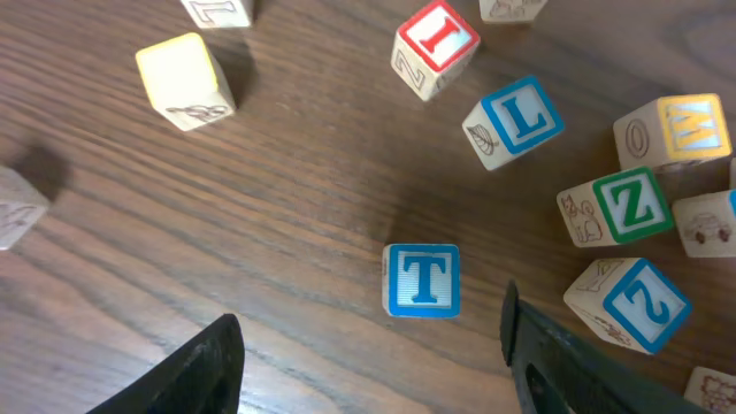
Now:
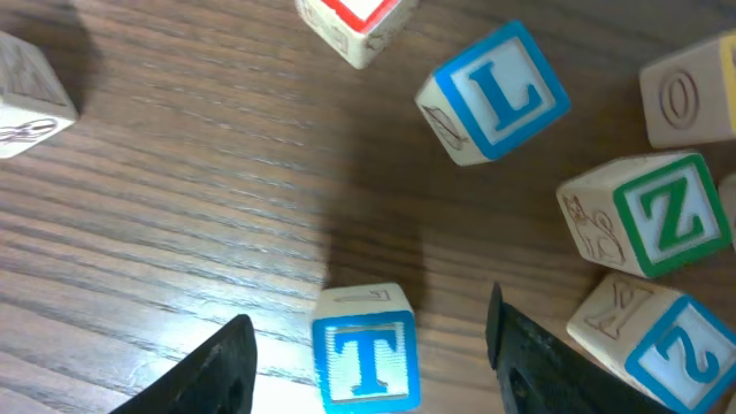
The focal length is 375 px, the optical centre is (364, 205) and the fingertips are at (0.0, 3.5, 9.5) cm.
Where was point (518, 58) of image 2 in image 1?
[532, 96]
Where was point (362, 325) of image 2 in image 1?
[423, 252]
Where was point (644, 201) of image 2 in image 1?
[613, 193]
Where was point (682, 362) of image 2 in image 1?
[643, 307]
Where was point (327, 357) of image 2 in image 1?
[397, 273]
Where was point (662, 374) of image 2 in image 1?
[629, 313]
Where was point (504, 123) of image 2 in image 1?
[522, 133]
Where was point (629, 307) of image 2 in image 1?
[607, 273]
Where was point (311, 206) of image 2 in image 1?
[384, 187]
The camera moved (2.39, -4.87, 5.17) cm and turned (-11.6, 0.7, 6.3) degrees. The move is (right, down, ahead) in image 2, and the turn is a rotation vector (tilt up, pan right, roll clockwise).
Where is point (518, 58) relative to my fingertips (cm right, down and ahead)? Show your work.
In image 1: (532, 96)
Lens distortion: small
With the camera's turn undone = (532, 96) rotated by (11.6, -0.7, -6.3) degrees = (523, -12)
Shift in y = -12 − 58 = -70 px
Pixels from centre = -12 − 205 = -217 px
Depth = (focal length × move down − pixels from centre × move ahead) ÷ shift = (375 × (-4.87) − (-217) × 5.17) ÷ (-70) = (-1826.25 − (-1121.89)) ÷ (-70) = -704.36 ÷ (-70) = 10.1 cm
Right of the camera = (x − centre x) × depth ÷ focal length = (518 − 364) × 10.1 ÷ 375 = 4.1 cm
Down from the camera = (y − centre y) × depth ÷ focal length = (58 − 205) × 10.1 ÷ 375 = -4.0 cm
From the fingertips = (right, down, depth) − fingertips = (4.1, -4.0, 10.1) − (0.0, 3.5, 9.5) = (4.1, -7.5, 0.6) cm
Would closing now pinch that exact spot? no
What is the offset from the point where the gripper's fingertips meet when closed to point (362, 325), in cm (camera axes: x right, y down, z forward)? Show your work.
In image 1: (423, 252)
Lens distortion: small
With the camera's turn undone = (423, 252) rotated by (11.6, -0.7, -6.3) degrees = (419, 169)
Shift in y = 169 − 325 = -156 px
Pixels from centre = 169 − 205 = -36 px
Depth = (focal length × move down − pixels from centre × move ahead) ÷ shift = (375 × (-4.87) − (-36) × 5.17) ÷ (-156) = (-1826.25 − (-186.12)) ÷ (-156) = -1640.13 ÷ (-156) = 10.5 cm
Right of the camera = (x − centre x) × depth ÷ focal length = (362 − 364) × 10.5 ÷ 375 = -0.1 cm
Down from the camera = (y − centre y) × depth ÷ focal length = (325 − 205) × 10.5 ÷ 375 = 3.4 cm
From the fingertips = (right, down, depth) − fingertips = (-0.1, 3.4, 10.5) − (0.0, 3.5, 9.5) = (-0.1, -0.1, 1.0) cm
Would closing now pinch that exact spot? maybe
